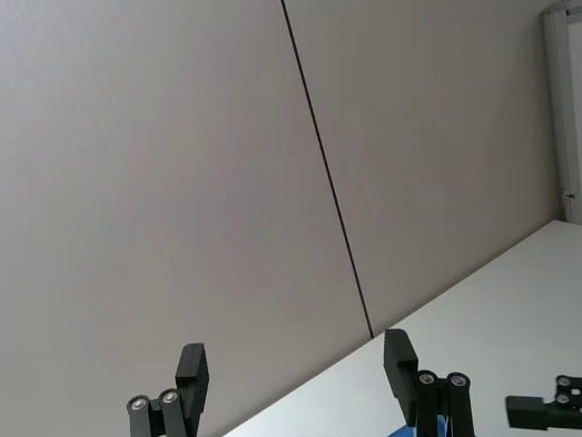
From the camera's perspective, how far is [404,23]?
22.31 inches

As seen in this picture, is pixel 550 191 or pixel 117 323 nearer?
pixel 117 323

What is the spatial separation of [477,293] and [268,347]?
1.054ft

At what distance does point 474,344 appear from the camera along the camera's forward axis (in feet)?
1.836

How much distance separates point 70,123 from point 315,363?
419mm

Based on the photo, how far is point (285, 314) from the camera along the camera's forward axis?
560mm

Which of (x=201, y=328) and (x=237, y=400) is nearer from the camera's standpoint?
(x=201, y=328)

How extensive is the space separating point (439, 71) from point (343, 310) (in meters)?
0.357

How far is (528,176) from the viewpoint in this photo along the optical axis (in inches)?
28.96

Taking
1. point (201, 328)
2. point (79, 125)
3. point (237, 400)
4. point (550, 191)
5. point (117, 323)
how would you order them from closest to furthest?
point (79, 125) → point (117, 323) → point (201, 328) → point (237, 400) → point (550, 191)

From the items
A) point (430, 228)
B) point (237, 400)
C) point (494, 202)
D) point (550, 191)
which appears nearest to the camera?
point (237, 400)

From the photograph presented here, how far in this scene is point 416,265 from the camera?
657 millimetres

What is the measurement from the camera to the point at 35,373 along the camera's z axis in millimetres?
426

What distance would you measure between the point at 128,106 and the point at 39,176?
107mm

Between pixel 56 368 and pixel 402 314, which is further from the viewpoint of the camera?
pixel 402 314

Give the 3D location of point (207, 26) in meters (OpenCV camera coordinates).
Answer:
(-0.088, -0.203, 0.452)

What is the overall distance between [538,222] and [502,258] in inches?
4.70

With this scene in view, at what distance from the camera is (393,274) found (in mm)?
638

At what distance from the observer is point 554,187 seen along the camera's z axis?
77.3 cm

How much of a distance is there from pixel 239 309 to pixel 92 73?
0.992ft

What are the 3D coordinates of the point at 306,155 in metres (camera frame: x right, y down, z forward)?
(0.019, -0.078, 0.536)

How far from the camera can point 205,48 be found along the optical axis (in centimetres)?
45.6

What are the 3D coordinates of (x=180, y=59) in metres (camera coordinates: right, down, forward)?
(-0.114, -0.165, 0.445)
